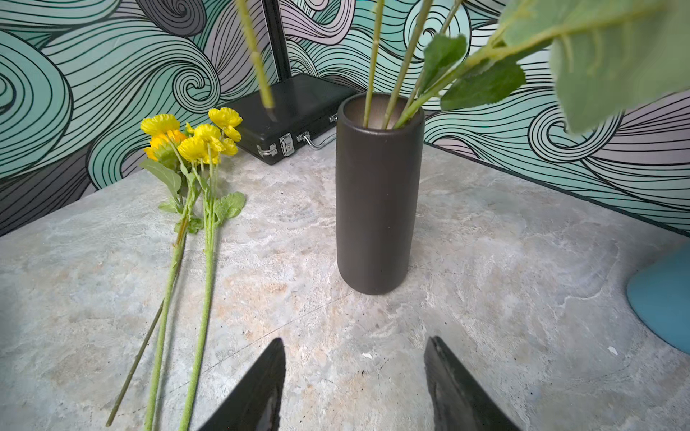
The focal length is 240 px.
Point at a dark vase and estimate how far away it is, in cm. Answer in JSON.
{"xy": [377, 209], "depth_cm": 23.3}
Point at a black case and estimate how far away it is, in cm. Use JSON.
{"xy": [299, 112], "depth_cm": 55.1}
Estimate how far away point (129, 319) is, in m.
0.306
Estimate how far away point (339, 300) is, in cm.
32.2
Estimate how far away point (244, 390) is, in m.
0.068
